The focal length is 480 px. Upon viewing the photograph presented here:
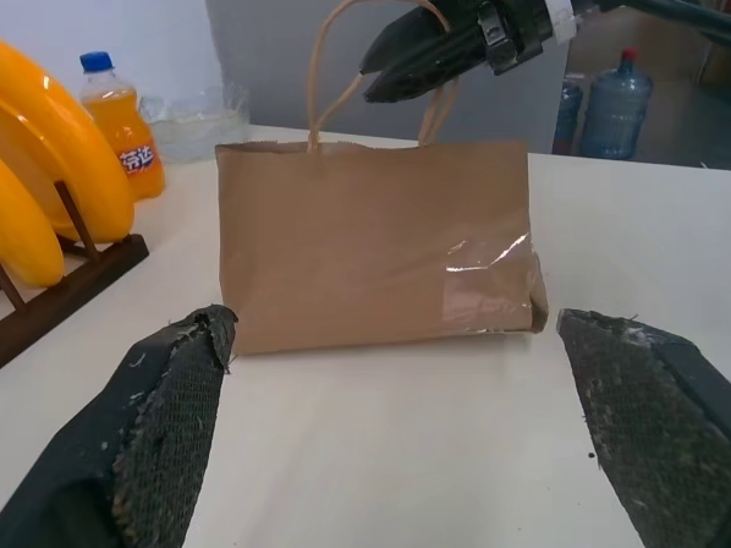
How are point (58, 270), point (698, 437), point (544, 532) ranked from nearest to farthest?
point (698, 437), point (544, 532), point (58, 270)

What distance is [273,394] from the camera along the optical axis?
0.313 metres

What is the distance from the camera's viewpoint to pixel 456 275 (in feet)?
0.989

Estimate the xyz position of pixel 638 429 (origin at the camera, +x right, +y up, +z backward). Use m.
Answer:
(0.043, -0.025, -0.075)

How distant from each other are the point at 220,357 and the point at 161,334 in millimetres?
18

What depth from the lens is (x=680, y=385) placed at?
0.218 ft

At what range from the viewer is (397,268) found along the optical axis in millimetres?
301

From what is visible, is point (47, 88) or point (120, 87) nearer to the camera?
point (47, 88)

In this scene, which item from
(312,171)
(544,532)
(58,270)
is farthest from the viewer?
(58,270)

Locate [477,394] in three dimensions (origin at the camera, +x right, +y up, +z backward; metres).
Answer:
(0.070, -0.076, -0.301)

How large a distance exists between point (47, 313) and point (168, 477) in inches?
15.25

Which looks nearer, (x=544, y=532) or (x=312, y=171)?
(x=544, y=532)

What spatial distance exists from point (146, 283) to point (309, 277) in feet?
0.685

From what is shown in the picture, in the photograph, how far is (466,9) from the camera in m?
0.245

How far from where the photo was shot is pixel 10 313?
397mm

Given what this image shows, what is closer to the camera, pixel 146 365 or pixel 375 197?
pixel 146 365

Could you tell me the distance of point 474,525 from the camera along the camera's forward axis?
23.4cm

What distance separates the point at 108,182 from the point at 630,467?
39.2cm

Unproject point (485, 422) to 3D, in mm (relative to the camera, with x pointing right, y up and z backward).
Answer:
(71, -88, -283)

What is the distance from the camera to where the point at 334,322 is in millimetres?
315

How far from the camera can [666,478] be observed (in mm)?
69

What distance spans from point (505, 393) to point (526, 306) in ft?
0.184

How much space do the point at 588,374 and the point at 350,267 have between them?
0.711ft
